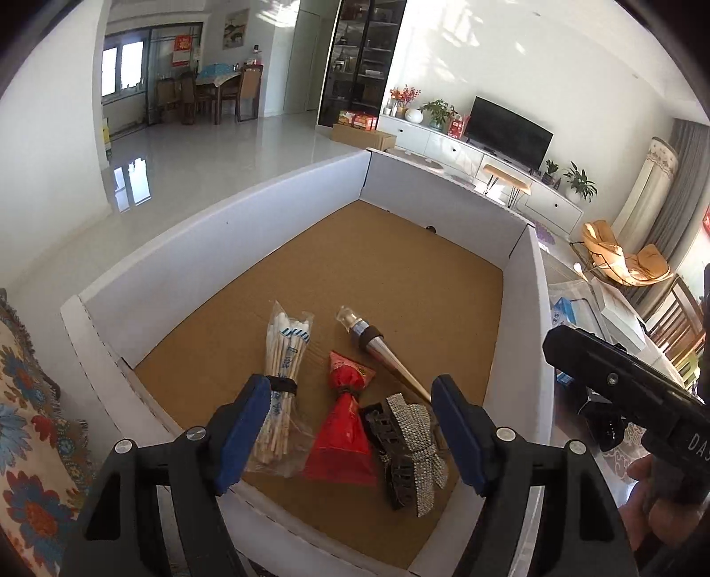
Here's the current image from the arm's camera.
**Checking: how far is the silver tube at column 386, row 355 from my camera right now in cm?**
22.9 cm

**Where in the image do you see a white-walled box, and how far from the camera (in cm)?**
column 524, row 284, 27.7 cm

**Where in the image do you see a rhinestone bow clip, and how far from the camera (in cm)?**
column 411, row 448, 15.3 cm

